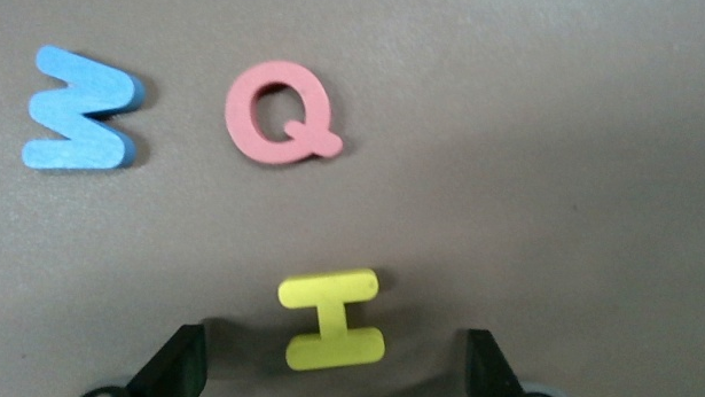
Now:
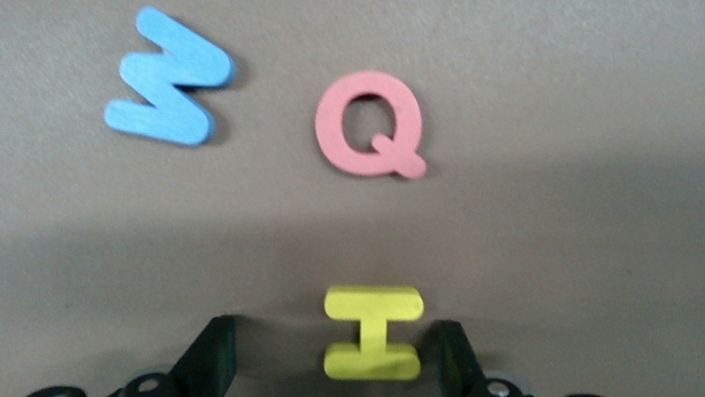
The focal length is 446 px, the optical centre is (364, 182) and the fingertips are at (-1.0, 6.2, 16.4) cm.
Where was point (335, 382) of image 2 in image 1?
[302, 373]
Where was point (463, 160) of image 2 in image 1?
[380, 131]
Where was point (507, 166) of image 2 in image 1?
[425, 130]
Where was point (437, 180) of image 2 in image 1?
[359, 156]
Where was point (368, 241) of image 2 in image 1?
[306, 228]
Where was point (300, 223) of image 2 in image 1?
[236, 223]
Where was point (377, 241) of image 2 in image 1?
[315, 227]
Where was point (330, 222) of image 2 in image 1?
[265, 216]
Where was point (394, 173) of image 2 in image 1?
[314, 156]
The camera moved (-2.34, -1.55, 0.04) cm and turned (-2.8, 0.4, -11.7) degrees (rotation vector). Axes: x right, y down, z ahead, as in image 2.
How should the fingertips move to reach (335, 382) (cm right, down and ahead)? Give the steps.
Same point in image 1: (302, 373)
Lens distortion: small
Corrected for the turn = (302, 373) rotated by (2.8, -0.4, 11.7) degrees = (265, 332)
Disparity in x = 265 - 335 = -70 px
Pixels from centre = 265 - 364 = -99 px
Depth = (focal length * move right - pixels from centre * move ahead) / disparity = (446 * (-2.34) - (-99) * 0.04) / (-70) = (-1043.64 - (-3.96)) / (-70) = -1039.68 / (-70) = 14.9 cm
Right of the camera = (x - centre x) * depth / focal length = (335 - 364) * 14.9 / 446 = -1.0 cm
Down from the camera = (y - centre y) * depth / focal length = (382 - 182) * 14.9 / 446 = 6.7 cm
Offset = (right, down, depth) - fingertips = (-1.0, 6.7, 14.9) - (-1.0, 6.2, 16.4) = (0.0, 0.5, -1.5) cm
Between the fingers? yes
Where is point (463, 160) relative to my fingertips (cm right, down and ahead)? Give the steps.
Same point in image 1: (380, 131)
Lens distortion: small
Corrected for the turn = (380, 131) rotated by (2.8, -0.4, 11.7) degrees = (389, 113)
Disparity in x = 389 - 463 = -74 px
Pixels from centre = 389 - 364 = 25 px
Depth = (focal length * move right - pixels from centre * move ahead) / disparity = (446 * (-2.34) - 25 * 0.04) / (-74) = (-1043.64 - 1) / (-74) = -1044.64 / (-74) = 14.1 cm
Right of the camera = (x - centre x) * depth / focal length = (463 - 364) * 14.1 / 446 = 3.1 cm
Down from the camera = (y - centre y) * depth / focal length = (160 - 182) * 14.1 / 446 = -0.7 cm
Offset = (right, down, depth) - fingertips = (3.1, -0.7, 14.1) - (-1.0, 6.2, 16.4) = (4.1, -6.9, -2.3) cm
Between the fingers? no
